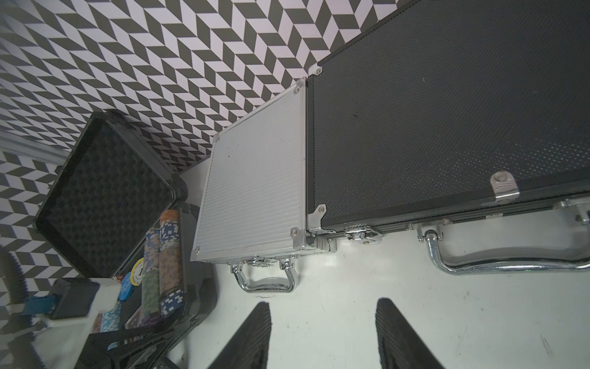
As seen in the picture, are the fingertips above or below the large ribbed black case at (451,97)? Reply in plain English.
In the picture, the fingertips are below the large ribbed black case at (451,97).
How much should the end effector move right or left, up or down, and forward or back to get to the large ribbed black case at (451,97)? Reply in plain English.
It needs 11.7 cm to the right, 7.5 cm up and 11.2 cm forward.
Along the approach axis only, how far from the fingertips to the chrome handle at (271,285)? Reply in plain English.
About 11.7 cm.
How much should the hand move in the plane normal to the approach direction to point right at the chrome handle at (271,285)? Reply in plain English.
The alignment correction needed for the chrome handle at (271,285) in the gripper's own frame is 3.6 cm to the left and 12.6 cm down.
